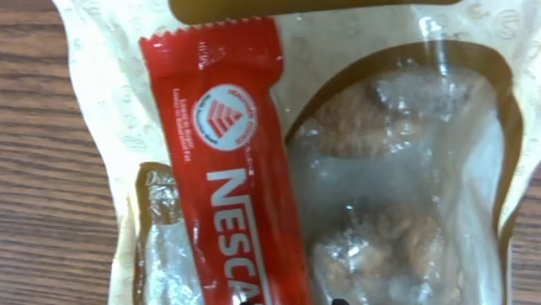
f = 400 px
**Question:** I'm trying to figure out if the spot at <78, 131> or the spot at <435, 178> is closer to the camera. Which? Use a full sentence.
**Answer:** Between the spot at <78, 131> and the spot at <435, 178>, the lens is nearest to the spot at <435, 178>.

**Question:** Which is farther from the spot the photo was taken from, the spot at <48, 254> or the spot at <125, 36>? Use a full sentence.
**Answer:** Of the spot at <48, 254> and the spot at <125, 36>, the more remote from the camera is the spot at <48, 254>.

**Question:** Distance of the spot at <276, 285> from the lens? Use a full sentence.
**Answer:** The distance between the lens and the spot at <276, 285> is 10 cm.

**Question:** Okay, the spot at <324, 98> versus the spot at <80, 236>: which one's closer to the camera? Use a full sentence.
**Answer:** Comparing the spot at <324, 98> with the spot at <80, 236>, the nearer to the camera is the spot at <324, 98>.

